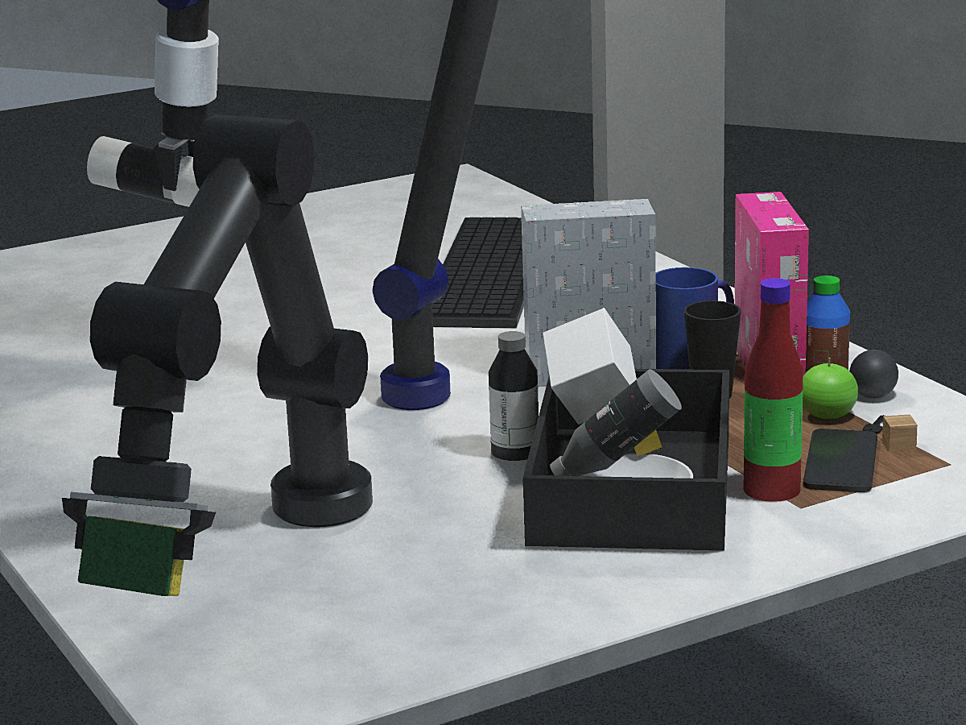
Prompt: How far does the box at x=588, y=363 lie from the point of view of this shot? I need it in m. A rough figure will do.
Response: Roughly 2.2 meters.

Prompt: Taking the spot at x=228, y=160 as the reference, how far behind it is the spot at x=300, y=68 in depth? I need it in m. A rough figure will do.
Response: Roughly 4.6 meters.

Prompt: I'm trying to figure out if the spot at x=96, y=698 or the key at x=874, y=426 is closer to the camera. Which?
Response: The key at x=874, y=426.

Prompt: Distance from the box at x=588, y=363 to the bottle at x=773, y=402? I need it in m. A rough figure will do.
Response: Roughly 0.2 meters.

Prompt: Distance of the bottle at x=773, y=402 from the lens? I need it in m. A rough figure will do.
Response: Roughly 2.1 meters.

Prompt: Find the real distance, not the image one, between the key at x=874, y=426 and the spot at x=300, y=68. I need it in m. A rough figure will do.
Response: Roughly 4.5 meters.

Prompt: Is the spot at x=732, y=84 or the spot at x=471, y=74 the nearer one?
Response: The spot at x=471, y=74.

